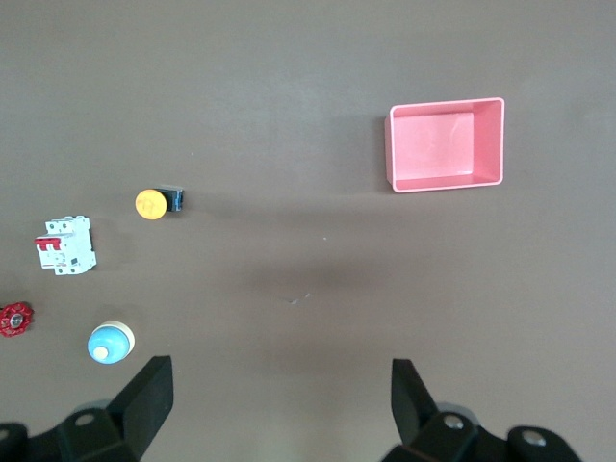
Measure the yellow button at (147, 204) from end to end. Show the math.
Physical size ~ 4.0 cm
Edges: (135, 204), (166, 204)
Size in pixels = 166 - 135 = 31 px
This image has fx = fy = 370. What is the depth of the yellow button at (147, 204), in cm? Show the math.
Distance = focal length * physical size / size in pixels = 370 * 4.0 / 31 = 47.7 cm
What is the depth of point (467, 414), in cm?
63.4
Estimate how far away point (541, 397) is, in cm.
62.9
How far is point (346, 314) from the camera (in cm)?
59.1
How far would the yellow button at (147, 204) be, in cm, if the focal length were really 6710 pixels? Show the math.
Distance = focal length * physical size / size in pixels = 6710 * 4.0 / 31 = 865.8 cm
